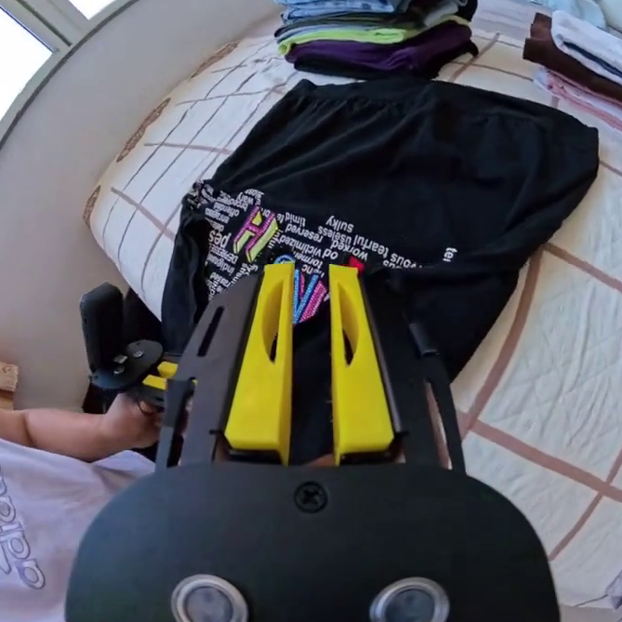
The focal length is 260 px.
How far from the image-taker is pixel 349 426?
6.4cm

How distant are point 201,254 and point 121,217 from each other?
0.402 m

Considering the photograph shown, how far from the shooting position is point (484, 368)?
189 millimetres

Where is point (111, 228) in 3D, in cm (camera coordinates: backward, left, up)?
(-54.9, 53.0, 21.3)

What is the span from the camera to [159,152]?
1.817 feet

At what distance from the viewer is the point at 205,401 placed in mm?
67

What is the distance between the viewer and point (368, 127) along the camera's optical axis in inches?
11.73

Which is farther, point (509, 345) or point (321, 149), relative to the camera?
point (321, 149)

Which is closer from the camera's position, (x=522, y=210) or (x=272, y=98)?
(x=522, y=210)

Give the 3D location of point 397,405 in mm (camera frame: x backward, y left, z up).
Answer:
(-67, -24, -26)

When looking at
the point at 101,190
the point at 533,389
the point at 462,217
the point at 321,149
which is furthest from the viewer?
the point at 101,190

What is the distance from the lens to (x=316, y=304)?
260 mm

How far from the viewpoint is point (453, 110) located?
0.249 m

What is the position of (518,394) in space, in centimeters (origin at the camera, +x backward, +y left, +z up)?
(-17.1, -17.4, -7.2)

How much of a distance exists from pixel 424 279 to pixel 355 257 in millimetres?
75

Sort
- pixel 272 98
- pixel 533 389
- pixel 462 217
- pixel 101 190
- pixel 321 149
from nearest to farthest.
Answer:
pixel 533 389 → pixel 462 217 → pixel 321 149 → pixel 272 98 → pixel 101 190

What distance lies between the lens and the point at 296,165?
312mm

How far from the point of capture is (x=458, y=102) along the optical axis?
25.1 cm

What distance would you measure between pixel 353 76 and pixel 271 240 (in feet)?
1.216

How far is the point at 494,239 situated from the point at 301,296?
0.203m

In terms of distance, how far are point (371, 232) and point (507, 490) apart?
27.5cm

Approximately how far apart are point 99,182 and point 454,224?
114.6 centimetres

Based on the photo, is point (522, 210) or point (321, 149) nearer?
point (522, 210)
